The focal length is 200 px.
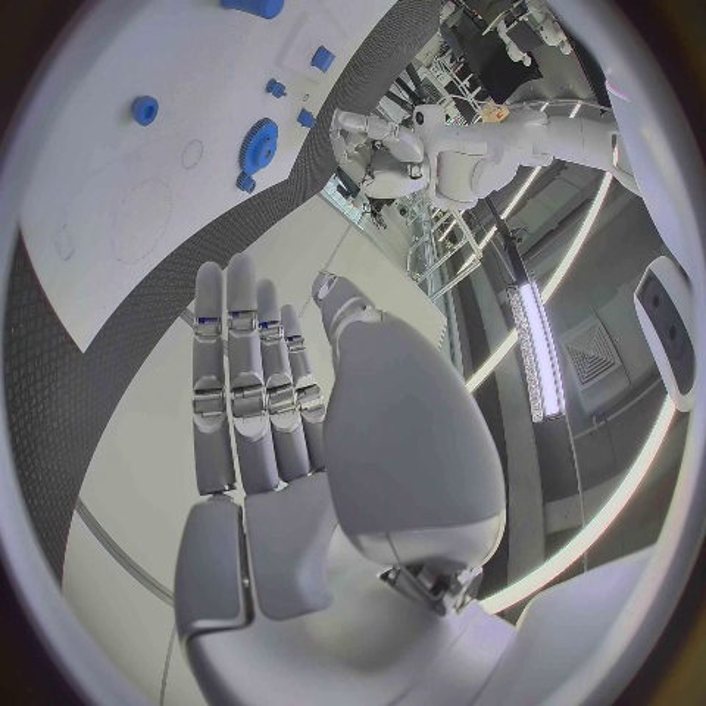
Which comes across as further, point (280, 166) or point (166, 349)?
point (166, 349)

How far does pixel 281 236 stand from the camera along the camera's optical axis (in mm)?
1168

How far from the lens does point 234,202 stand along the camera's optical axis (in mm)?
229

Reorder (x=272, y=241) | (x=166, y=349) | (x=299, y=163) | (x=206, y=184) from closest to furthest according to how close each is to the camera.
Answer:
(x=206, y=184)
(x=299, y=163)
(x=166, y=349)
(x=272, y=241)

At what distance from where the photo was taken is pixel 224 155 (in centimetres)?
14.5

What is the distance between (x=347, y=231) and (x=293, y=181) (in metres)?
0.953

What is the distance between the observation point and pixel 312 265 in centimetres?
127.5

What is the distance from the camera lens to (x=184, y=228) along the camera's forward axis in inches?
6.34

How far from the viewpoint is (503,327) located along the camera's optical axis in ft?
7.466

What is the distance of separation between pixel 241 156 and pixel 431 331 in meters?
1.571

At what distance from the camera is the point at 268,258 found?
115.7cm

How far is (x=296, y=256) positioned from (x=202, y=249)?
108.0 cm

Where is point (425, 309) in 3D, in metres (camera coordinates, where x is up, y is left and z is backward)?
(0.275, -0.623, -1.483)

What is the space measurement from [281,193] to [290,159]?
93 millimetres

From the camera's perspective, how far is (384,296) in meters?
1.406

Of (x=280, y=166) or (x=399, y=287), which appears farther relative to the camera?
(x=399, y=287)

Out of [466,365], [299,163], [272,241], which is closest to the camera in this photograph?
[299,163]

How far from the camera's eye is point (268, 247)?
1152mm

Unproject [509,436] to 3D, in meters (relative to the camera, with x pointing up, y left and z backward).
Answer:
(-0.772, -1.890, -1.773)

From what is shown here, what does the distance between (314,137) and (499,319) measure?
120.91 inches

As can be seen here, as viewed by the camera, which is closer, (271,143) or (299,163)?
(271,143)

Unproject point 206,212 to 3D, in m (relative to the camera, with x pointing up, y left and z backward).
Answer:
(0.137, 0.170, -0.183)

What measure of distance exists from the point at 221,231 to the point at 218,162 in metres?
0.120
